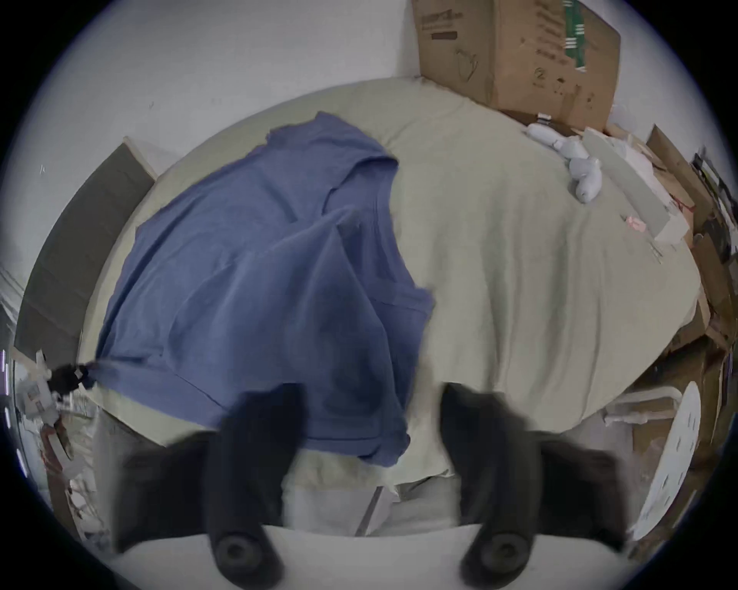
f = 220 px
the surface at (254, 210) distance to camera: 271mm
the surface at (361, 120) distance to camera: 290mm
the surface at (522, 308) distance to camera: 137mm
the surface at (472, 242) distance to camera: 167mm
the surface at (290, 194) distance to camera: 236mm
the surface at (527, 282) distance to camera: 144mm
